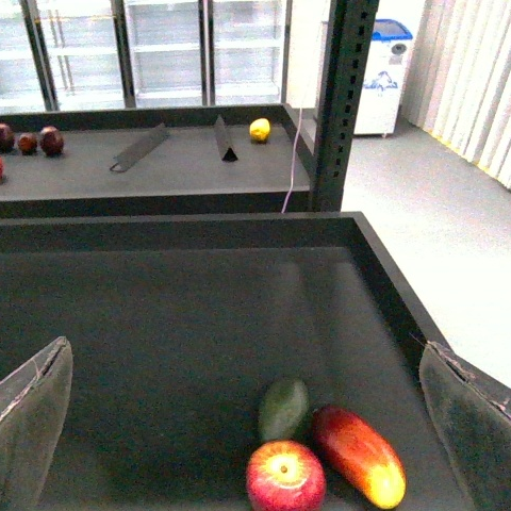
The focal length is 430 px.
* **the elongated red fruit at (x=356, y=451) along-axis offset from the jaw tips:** 213 mm.
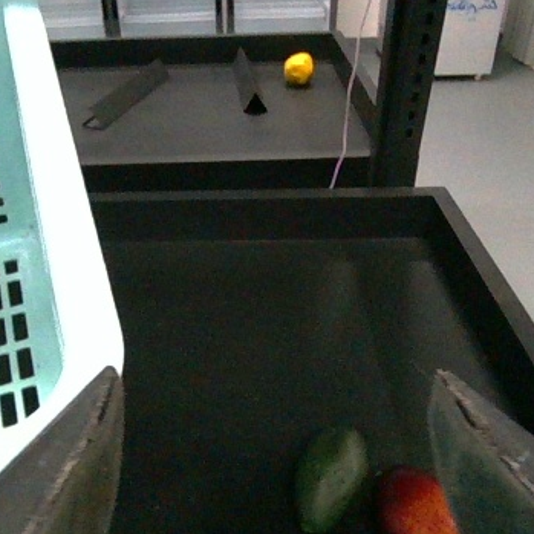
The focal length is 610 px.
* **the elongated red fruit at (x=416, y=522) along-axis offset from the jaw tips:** 221 mm.
